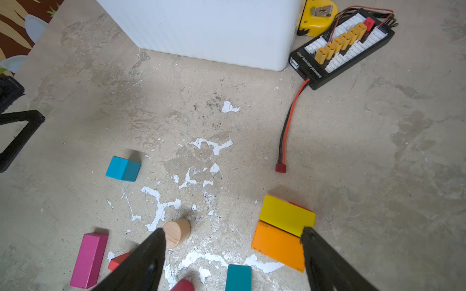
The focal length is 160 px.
Which sits further from the lens, the black connector board or the orange slab?

The black connector board sits farther back.

Find the true width of the yellow block. Report lengths in centimetres.

I'd say 2.9 cm.

what depth is the teal cube at
Report lengths in centimetres.

About 24.3 cm.

Which is closer: the yellow block, the red plug?

It's the yellow block.

The tan cylinder and the yellow tape measure: which is further from the camera?

The yellow tape measure sits farther back.

